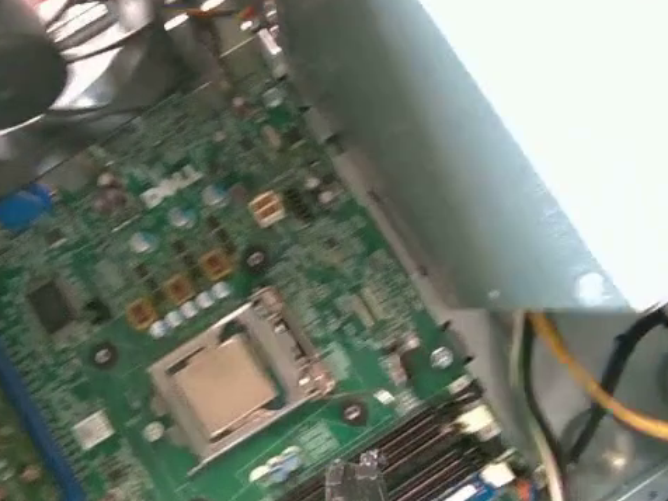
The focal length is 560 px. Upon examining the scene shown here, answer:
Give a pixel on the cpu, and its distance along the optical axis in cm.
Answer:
(223, 382), 22.5 cm

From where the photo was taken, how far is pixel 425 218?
0.197 metres

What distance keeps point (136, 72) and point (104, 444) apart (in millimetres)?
151

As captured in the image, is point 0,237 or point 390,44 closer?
point 390,44

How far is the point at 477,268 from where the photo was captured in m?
0.172

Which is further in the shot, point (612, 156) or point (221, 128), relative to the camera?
point (221, 128)

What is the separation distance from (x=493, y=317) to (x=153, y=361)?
0.485 feet

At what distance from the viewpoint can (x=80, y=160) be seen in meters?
0.238

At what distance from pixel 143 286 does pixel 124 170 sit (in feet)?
0.171

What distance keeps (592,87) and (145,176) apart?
19.1 cm

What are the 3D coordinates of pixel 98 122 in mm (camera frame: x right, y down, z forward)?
(-81, -44, 189)

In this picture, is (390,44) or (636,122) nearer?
(636,122)

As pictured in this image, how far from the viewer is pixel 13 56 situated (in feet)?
0.444

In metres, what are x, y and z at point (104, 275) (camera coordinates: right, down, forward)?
(-0.098, 0.011, 0.235)

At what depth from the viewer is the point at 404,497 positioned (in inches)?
8.66

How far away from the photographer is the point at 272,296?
0.231 metres

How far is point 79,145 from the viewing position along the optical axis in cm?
19.0

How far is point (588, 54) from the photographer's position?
0.100 m
